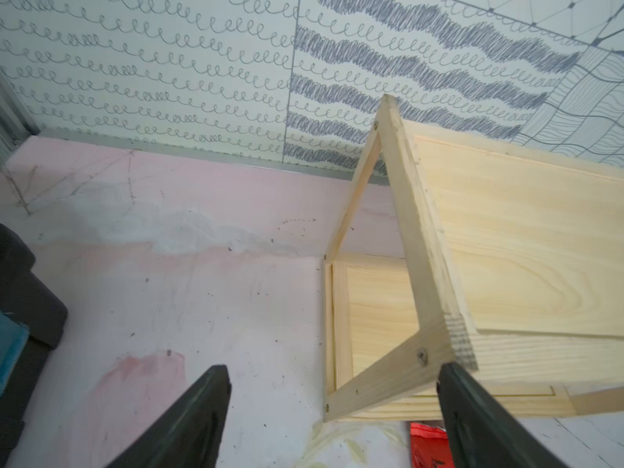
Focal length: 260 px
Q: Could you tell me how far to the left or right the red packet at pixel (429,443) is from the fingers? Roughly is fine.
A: It comes to 0.10 metres to the right.
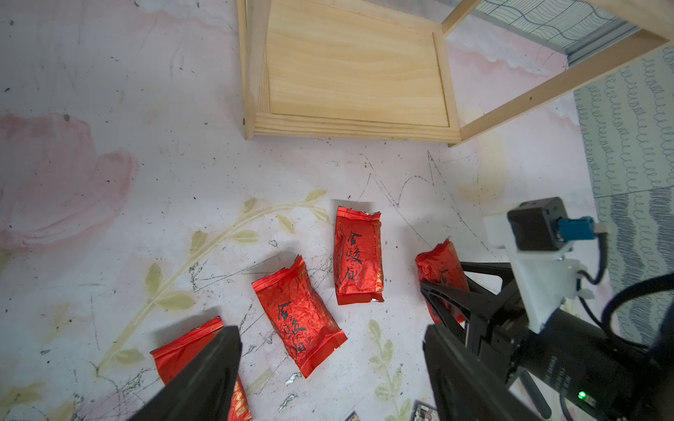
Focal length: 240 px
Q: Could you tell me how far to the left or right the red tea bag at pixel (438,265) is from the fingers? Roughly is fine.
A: It comes to 0.12 metres to the right.
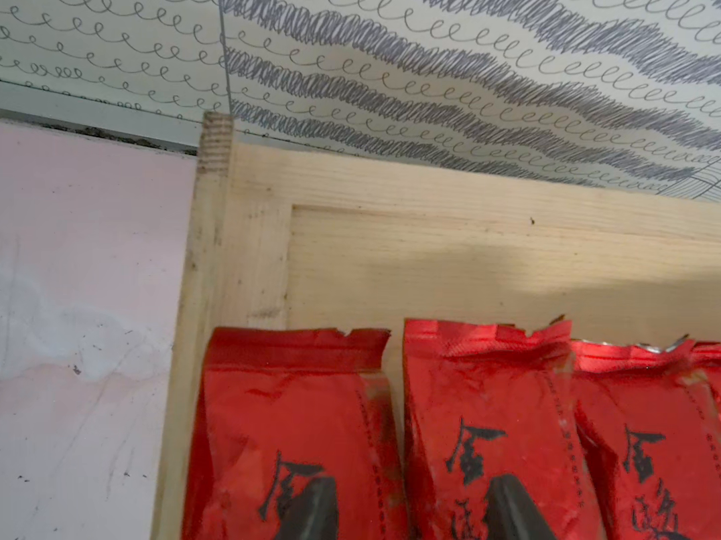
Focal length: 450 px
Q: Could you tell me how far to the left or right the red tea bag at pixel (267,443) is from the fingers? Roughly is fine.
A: It comes to 0.03 metres to the left.
